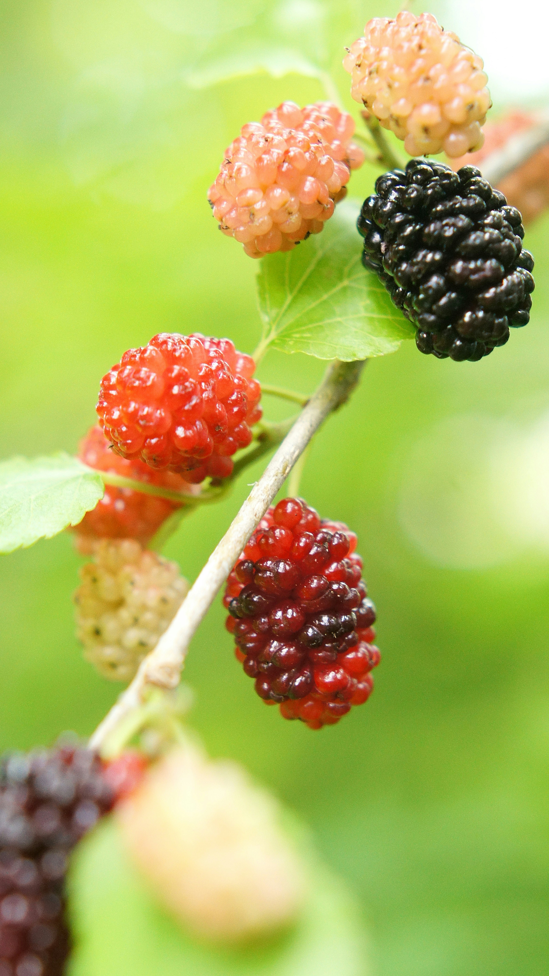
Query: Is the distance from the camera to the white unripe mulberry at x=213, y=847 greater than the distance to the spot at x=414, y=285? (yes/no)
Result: no
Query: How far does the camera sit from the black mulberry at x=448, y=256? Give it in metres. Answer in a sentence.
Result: The black mulberry at x=448, y=256 has a depth from the camera of 0.104 metres.
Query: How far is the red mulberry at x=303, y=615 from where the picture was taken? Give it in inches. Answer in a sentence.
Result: The depth of the red mulberry at x=303, y=615 is 4.3 inches.
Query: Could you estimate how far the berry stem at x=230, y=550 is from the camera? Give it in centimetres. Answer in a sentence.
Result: Along the camera's viewing axis, the berry stem at x=230, y=550 is 9.3 centimetres out.
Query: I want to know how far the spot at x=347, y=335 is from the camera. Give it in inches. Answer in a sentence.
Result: From the lens, the spot at x=347, y=335 is about 4.4 inches away.
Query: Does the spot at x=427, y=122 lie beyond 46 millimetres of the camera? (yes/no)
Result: yes
